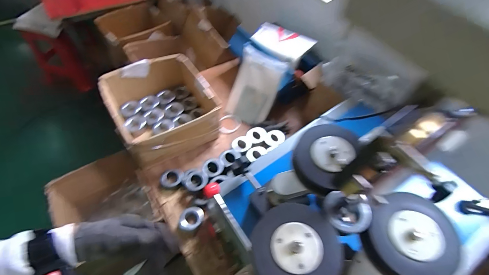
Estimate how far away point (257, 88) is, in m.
0.969
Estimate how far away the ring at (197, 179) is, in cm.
79.7
